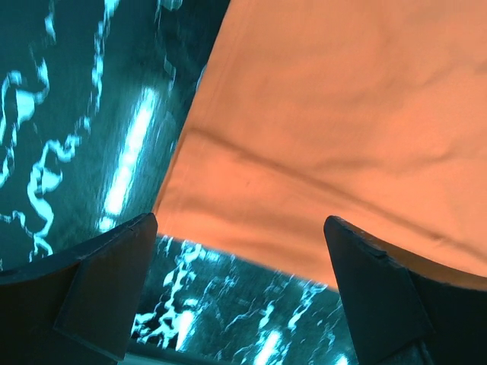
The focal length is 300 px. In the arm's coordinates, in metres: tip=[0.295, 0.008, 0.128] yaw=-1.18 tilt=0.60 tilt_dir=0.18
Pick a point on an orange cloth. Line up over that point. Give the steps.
Orange cloth: pixel (342, 108)
Going straight down, the gripper lands at: (224, 171)
Error right in the picture ≈ 0.103 m
Error up in the picture ≈ 0.054 m
Picture right, in the arm's axes = (cos(yaw), sin(yaw)) = (cos(-1.18), sin(-1.18)) = (0.381, -0.925)
Picture up, in the arm's axes = (-sin(yaw), cos(yaw)) = (0.925, 0.381)
Move = error right · picture right + error up · picture up = 0.103 · (0.381, -0.925) + 0.054 · (0.925, 0.381) = (0.089, -0.075) m
Target = tip + move = (0.295, 0.008) + (0.089, -0.075) = (0.384, -0.067) m
Length of the move = √(0.089² + (-0.075)²) = 0.116 m
Lined up already (within 0.02 m)? 0.116 ≥ 0.02, so no
